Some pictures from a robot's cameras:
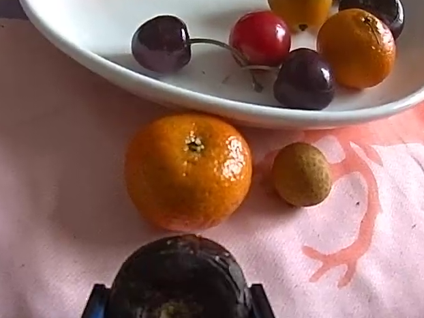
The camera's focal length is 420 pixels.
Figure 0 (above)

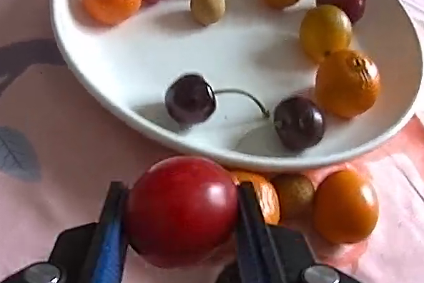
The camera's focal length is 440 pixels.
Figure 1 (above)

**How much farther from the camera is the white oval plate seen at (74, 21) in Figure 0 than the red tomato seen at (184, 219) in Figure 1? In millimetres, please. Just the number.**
97

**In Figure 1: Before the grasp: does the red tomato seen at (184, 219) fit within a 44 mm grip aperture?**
yes

